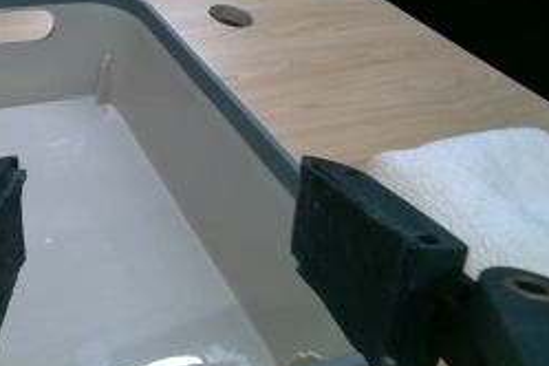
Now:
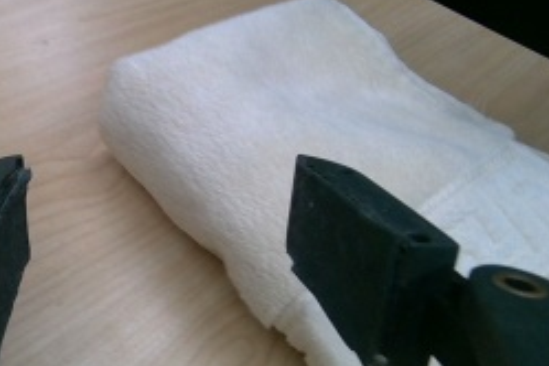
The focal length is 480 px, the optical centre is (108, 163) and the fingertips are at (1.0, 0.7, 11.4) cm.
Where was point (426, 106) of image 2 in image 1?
out of view
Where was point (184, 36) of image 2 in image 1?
[433, 143]
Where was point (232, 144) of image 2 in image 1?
[491, 236]
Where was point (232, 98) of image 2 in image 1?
[485, 201]
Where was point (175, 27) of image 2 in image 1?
[382, 127]
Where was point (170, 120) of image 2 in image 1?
[435, 208]
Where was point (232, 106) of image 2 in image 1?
[487, 207]
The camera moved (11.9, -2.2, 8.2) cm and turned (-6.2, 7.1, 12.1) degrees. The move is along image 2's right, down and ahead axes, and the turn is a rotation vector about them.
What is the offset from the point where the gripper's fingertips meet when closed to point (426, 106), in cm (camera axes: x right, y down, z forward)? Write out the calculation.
Match in image 1: out of view, so can't triangulate
Depth ≈ 23.8 cm
Right of the camera = (x − centre x) × depth ÷ focal length = (426 − 108) × 23.8 ÷ 480 = 15.8 cm
Down from the camera = (y − centre y) × depth ÷ focal length = (106 − 163) × 23.8 ÷ 480 = -2.8 cm
From the fingertips = (right, down, depth) − fingertips = (15.8, -2.8, 23.8) − (1.0, 0.7, 11.4) = (14.8, -3.5, 12.4) cm
If I closed now, would that point be between the fingertips? no
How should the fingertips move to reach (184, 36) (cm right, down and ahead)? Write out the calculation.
Match in image 1: (433, 143)
Lens distortion: small
With the camera's turn undone = (433, 143) rotated by (6.2, -7.1, -12.1) degrees = (342, 36)
Parallax in x = 342 − 184 = 158 px
Pixels from centre = 342 − 108 = 234 px
Depth = (focal length × move right − pixels from centre × move ahead) ÷ parallax = (480 × 11.9 − 234 × 8.2) ÷ 158 = (5712 − 1918.8) ÷ 158 = 3793.2 ÷ 158 = 24.0 cm
Right of the camera = (x − centre x) × depth ÷ focal length = (184 − 108) × 24.0 ÷ 480 = 3.8 cm
Down from the camera = (y − centre y) × depth ÷ focal length = (36 − 163) × 24.0 ÷ 480 = -6.3 cm
From the fingertips = (right, down, depth) − fingertips = (3.8, -6.3, 24.0) − (1.0, 0.7, 11.4) = (2.8, -7.0, 12.6) cm
If I closed now, would that point be between the fingertips? no
